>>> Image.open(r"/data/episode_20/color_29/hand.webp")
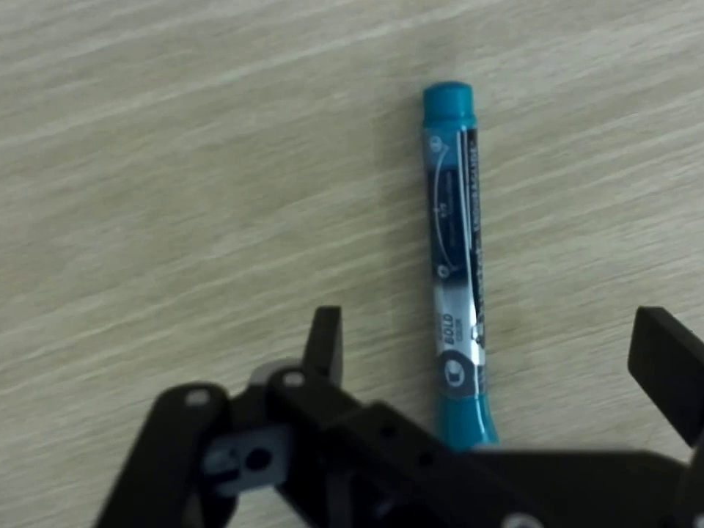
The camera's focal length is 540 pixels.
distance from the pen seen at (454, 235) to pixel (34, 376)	0.15m.
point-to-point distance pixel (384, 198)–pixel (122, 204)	0.08m.
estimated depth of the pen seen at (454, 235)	0.16m.
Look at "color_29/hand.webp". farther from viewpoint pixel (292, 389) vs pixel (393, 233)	Pixel (393, 233).
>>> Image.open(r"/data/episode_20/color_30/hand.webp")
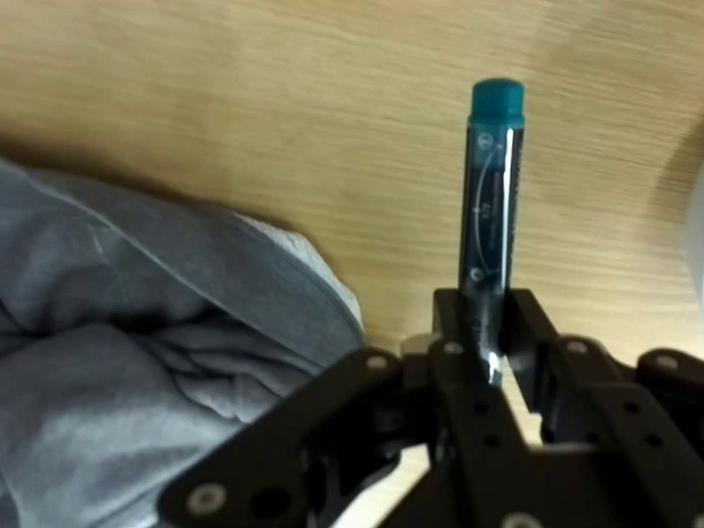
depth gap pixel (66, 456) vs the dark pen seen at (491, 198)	0.10m.
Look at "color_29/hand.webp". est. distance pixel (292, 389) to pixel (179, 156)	0.09m.
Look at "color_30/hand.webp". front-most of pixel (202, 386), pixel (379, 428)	Pixel (379, 428).
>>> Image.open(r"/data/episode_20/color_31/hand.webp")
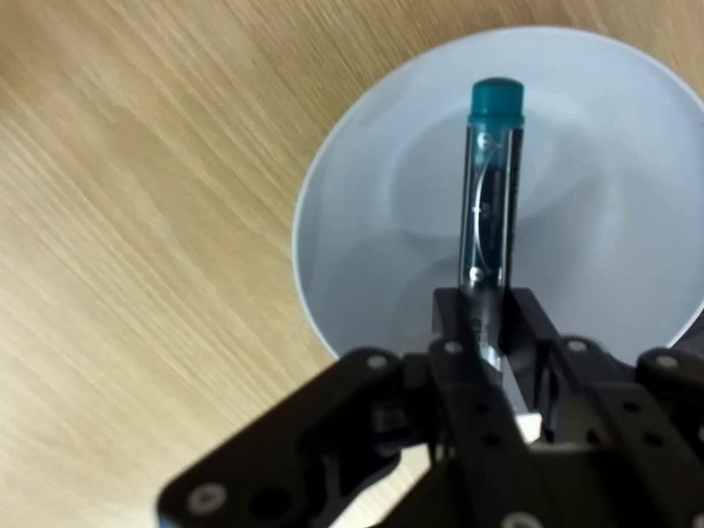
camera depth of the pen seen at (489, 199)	0.15m.
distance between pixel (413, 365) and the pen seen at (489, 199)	0.05m.
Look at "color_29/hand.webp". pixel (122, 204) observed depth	0.17m.
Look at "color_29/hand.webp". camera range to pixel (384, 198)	0.17m.
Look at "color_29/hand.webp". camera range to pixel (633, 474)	0.09m.
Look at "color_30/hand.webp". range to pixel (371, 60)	0.23m.
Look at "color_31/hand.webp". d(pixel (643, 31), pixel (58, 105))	0.26m.
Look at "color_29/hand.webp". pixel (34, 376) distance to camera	0.19m.
